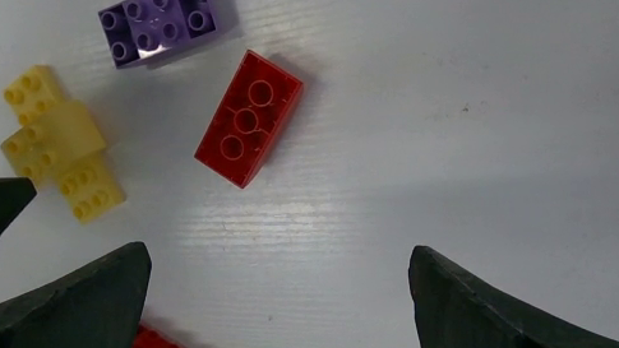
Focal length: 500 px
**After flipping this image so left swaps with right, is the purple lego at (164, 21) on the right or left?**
right

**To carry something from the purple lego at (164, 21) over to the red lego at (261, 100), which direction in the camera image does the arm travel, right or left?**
right

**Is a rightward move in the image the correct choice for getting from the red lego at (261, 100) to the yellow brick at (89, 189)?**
no

